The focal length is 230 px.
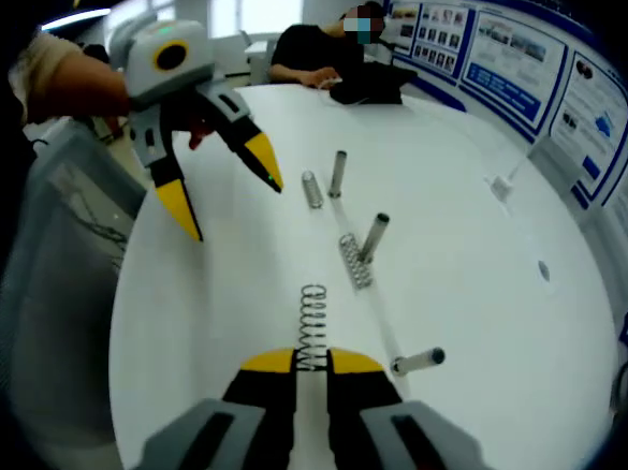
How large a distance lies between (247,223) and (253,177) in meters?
0.08

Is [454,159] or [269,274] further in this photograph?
[454,159]

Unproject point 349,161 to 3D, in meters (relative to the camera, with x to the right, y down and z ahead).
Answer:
(0.052, -0.107, 0.316)

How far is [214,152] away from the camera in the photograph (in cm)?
30.9

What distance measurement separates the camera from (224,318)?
0.17m

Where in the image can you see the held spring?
(309, 323)

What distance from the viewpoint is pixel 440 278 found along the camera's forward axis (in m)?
0.21

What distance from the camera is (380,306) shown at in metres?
0.18

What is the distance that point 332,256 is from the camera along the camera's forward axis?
0.696 ft

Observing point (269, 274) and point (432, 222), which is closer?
point (269, 274)

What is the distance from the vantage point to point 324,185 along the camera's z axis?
276 mm

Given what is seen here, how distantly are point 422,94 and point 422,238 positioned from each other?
336.8cm

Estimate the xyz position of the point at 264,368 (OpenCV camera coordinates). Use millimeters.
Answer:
(-20, 53, 78)

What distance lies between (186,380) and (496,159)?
0.75m

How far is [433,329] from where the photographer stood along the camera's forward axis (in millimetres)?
172

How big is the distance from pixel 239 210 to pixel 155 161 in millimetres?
117

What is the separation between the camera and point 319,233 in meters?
0.23

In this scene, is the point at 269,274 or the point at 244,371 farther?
the point at 269,274

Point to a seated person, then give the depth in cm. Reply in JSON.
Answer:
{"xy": [325, 62], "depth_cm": 69.6}

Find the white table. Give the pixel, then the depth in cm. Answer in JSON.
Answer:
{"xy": [235, 268], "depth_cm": 19.5}
